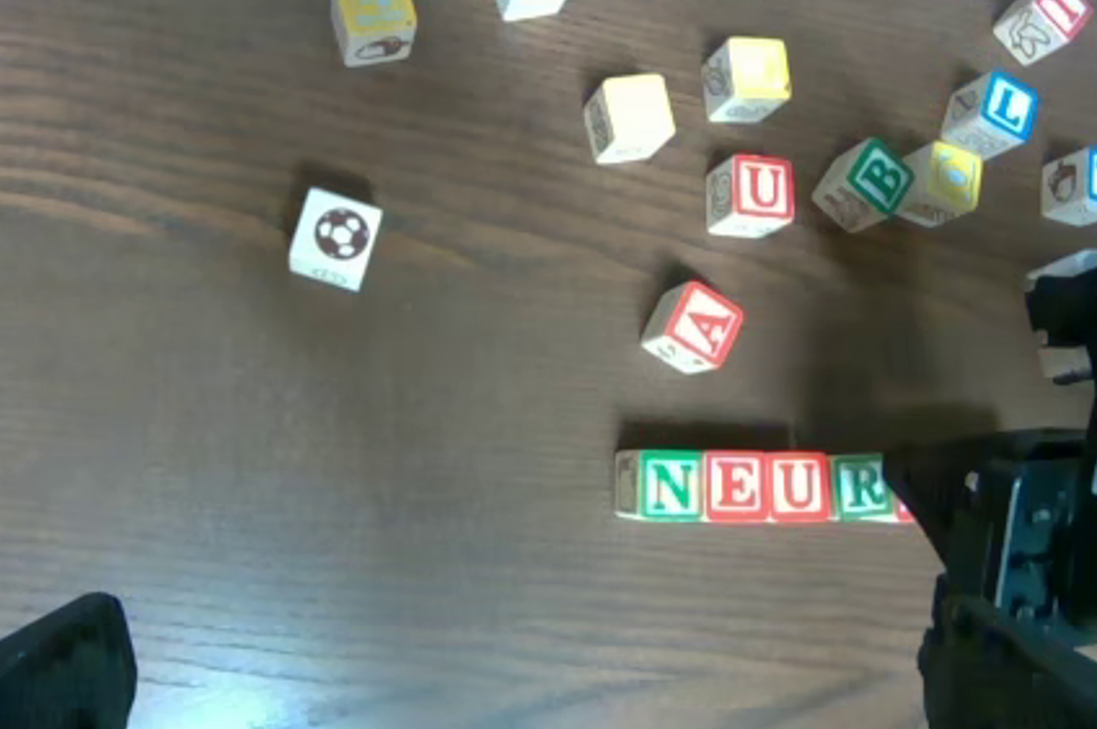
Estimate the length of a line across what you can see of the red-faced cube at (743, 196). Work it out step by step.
Actual size ≈ 3.9 cm
Opposite edges: (707, 196), (792, 196)
Apparent size = 792 − 707 = 85 px
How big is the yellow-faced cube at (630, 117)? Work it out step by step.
Actual size ≈ 4.0 cm
Opposite edges: (586, 125), (670, 111)
Apparent size = √((670 − 586)² + (125 − 111)²) = 85 px
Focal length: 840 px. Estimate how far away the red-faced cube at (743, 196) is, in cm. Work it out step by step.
Distance from the camera = focal length × actual size ÷ apparent size = 840 × 3.9 ÷ 85 = 38.5 cm
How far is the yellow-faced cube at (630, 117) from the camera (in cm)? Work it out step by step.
Distance from the camera = focal length × actual size ÷ apparent size = 840 × 4.0 ÷ 85 = 39.5 cm
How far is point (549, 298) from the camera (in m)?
0.389
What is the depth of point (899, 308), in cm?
43.4
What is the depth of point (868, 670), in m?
0.401
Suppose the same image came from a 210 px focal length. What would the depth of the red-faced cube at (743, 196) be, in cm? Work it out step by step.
Distance from the camera = focal length × actual size ÷ apparent size = 210 × 3.9 ÷ 85 = 9.6 cm
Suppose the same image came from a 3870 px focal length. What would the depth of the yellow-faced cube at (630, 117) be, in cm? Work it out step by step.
Distance from the camera = focal length × actual size ÷ apparent size = 3870 × 4.0 ÷ 85 = 182.1 cm
